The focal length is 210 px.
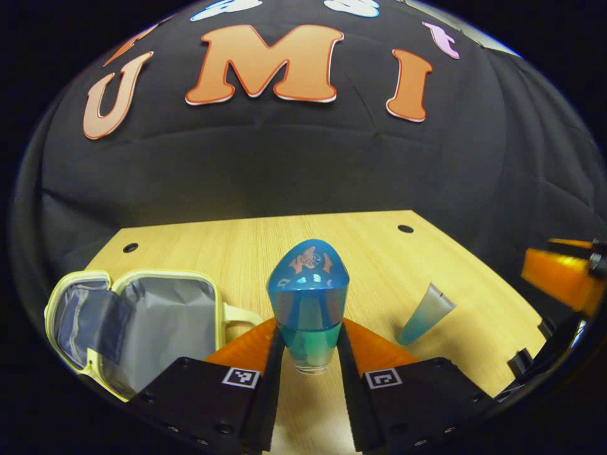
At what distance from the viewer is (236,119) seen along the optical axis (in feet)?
1.34

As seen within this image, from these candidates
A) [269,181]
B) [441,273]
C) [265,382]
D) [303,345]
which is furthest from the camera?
[269,181]

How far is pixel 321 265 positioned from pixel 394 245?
18.66 inches

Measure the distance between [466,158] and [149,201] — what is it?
1164 millimetres

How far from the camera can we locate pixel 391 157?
550 mm

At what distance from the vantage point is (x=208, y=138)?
1.385ft

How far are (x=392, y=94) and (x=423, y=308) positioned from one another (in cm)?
59.6

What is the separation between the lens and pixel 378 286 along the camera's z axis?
1.223 feet

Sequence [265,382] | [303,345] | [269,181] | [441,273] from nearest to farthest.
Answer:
1. [265,382]
2. [303,345]
3. [441,273]
4. [269,181]

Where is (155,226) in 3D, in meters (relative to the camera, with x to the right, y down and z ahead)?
(-0.512, -0.007, 0.567)

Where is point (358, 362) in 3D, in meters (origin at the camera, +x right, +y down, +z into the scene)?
(0.027, 0.076, 0.077)

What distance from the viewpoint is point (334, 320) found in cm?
9.8

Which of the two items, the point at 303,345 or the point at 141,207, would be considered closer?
the point at 303,345

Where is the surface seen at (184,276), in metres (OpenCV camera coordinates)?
(-0.206, 0.095, 0.298)

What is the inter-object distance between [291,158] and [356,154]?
186 millimetres

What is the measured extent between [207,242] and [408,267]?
0.52m

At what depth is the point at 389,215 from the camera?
67.8 centimetres

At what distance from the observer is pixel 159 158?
1.375 ft

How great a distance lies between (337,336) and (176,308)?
1.049 feet

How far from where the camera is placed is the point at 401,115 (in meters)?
0.46

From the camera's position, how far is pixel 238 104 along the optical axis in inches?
15.12

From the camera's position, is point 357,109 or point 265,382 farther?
point 357,109
